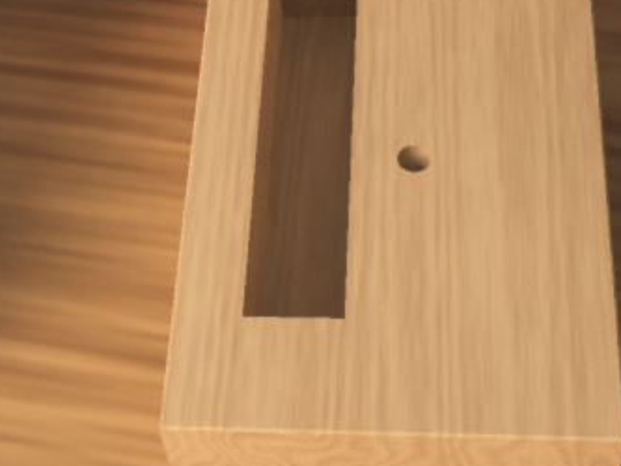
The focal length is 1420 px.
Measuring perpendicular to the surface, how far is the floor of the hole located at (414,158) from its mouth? 0.006m
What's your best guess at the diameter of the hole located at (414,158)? 0.006m
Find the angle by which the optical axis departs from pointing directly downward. 34 deg
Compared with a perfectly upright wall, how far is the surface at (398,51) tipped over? 90 deg
